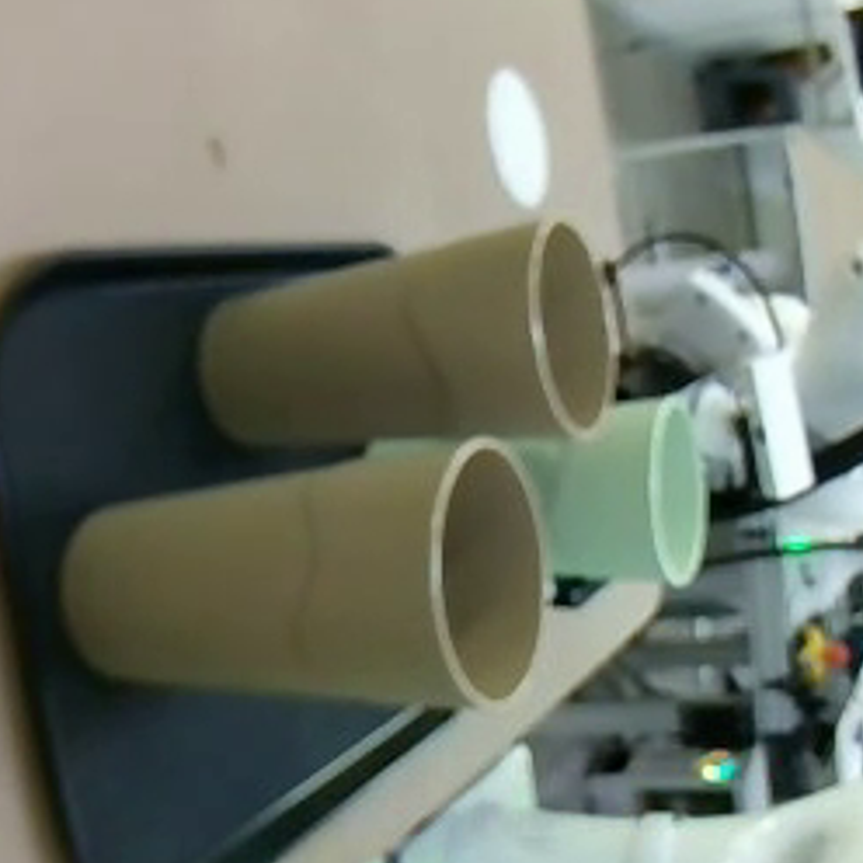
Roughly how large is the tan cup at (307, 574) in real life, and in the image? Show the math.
Real size ~ 17.0 cm
Endpoints: (64, 574), (544, 574)
Size in pixels = 544 - 64 = 480 px
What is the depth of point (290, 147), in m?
0.607
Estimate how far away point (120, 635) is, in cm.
43.6
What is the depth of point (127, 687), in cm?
47.7
